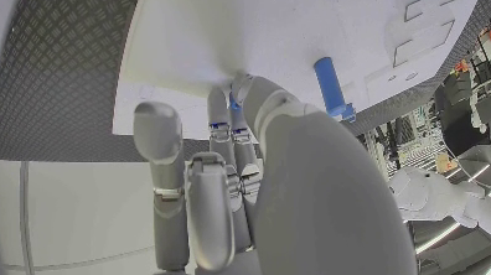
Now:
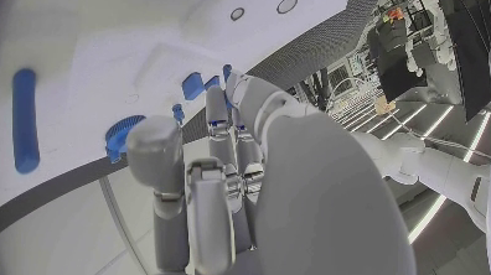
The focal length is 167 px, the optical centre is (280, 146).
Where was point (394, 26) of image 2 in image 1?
[460, 79]
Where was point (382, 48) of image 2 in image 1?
[447, 102]
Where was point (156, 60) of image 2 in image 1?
[346, 88]
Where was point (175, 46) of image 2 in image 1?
[358, 85]
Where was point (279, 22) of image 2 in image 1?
[401, 84]
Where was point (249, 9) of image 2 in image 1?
[397, 76]
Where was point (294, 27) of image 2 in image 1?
[405, 87]
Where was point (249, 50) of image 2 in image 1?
[378, 96]
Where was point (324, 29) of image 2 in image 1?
[417, 88]
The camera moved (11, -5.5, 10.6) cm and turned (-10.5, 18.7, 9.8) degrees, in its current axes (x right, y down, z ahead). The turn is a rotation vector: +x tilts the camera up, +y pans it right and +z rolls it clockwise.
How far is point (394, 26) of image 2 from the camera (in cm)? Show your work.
Same point in image 1: (460, 79)
Lens distortion: too large to triangulate
Depth by eye ≈ 133.1 cm
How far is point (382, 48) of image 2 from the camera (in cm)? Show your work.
Same point in image 1: (447, 102)
Lens distortion: too large to triangulate
Depth by eye ≈ 151.0 cm
